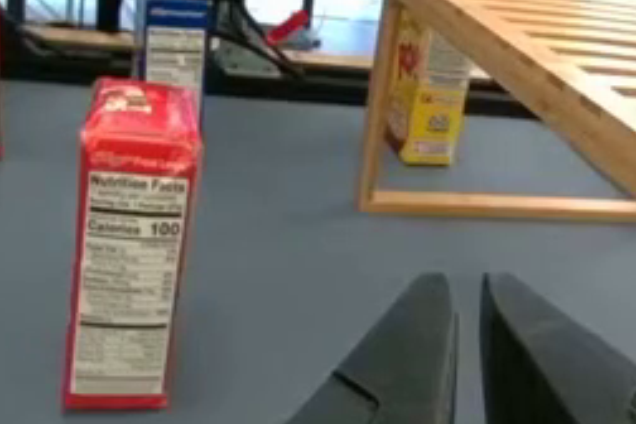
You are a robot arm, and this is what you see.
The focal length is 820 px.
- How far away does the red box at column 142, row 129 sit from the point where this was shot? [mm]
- Roughly 287 mm from the viewpoint.
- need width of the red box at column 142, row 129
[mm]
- It's about 37 mm across.
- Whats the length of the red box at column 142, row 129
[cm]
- I'd put the red box at column 142, row 129 at 12.6 cm.
